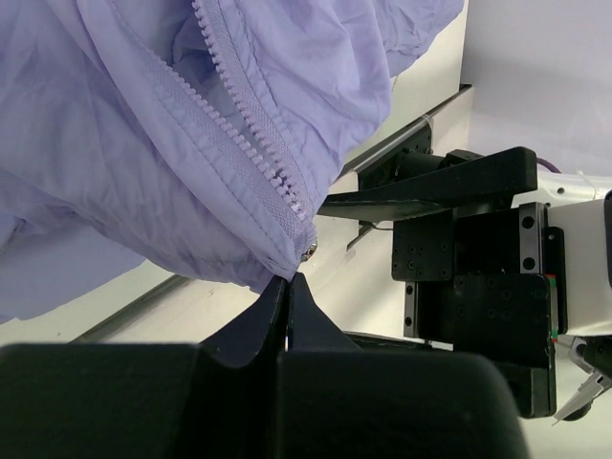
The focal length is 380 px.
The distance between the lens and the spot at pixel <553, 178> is 40.1 cm.
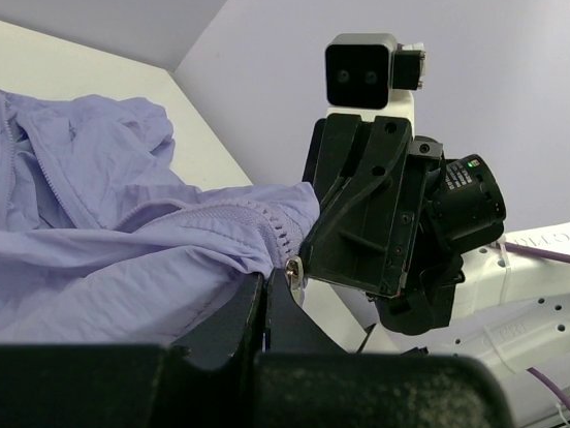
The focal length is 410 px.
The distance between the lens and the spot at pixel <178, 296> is 14.4 cm.
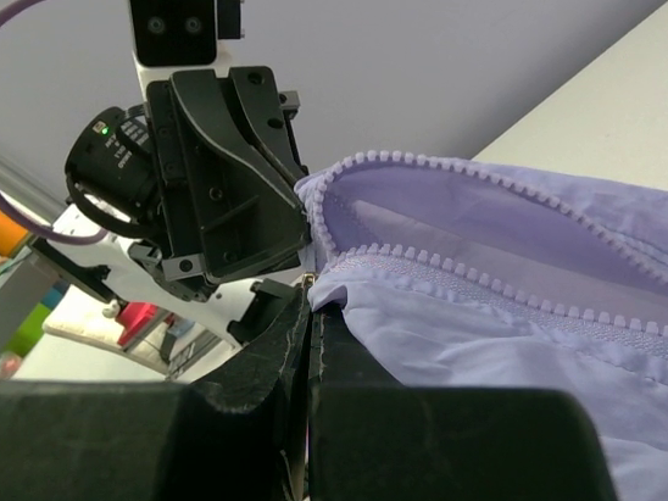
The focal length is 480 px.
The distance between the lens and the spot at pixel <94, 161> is 28.7 cm.
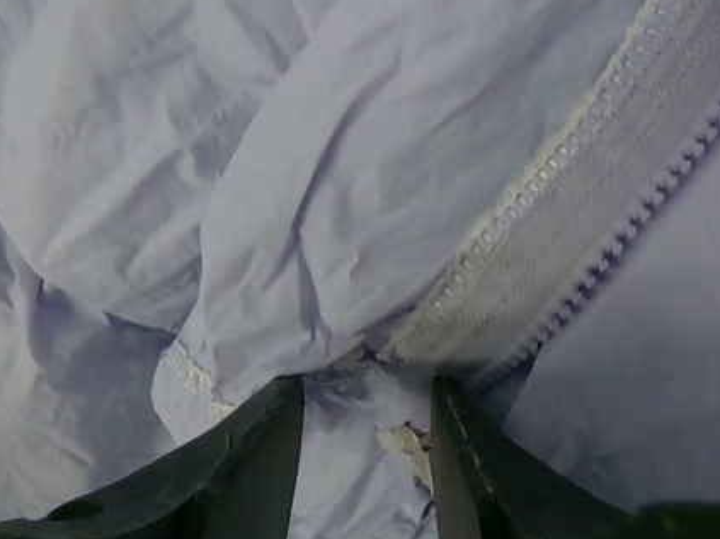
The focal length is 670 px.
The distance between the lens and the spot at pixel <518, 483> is 8.5 cm.
